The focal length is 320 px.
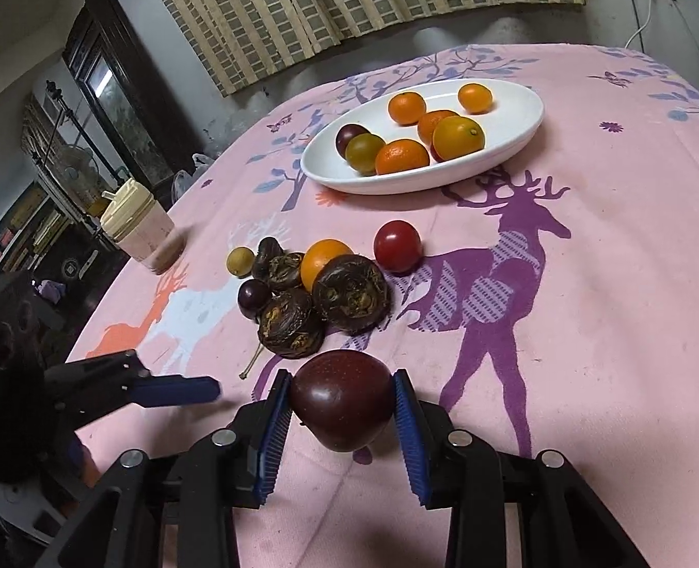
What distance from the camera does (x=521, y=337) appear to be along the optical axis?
136 millimetres

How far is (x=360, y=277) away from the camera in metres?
0.171

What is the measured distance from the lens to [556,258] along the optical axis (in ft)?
0.502

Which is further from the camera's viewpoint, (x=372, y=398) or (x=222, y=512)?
(x=372, y=398)

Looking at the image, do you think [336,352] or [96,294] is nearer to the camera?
[336,352]

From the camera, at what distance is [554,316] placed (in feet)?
0.440

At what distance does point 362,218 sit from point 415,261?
80mm

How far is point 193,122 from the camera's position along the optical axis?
4.620 ft

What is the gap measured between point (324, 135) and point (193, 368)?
297mm

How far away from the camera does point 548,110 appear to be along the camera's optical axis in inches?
10.18

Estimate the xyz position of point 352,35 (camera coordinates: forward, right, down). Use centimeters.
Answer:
(81.1, 1.4, -82.0)

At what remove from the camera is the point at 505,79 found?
1.156 ft

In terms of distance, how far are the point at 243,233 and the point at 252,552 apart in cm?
29.7

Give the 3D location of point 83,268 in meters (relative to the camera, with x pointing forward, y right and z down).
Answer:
(2.771, -3.125, -0.229)

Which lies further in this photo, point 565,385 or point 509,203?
point 509,203

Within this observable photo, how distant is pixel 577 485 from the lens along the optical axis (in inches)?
1.95

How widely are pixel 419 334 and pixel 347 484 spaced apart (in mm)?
86
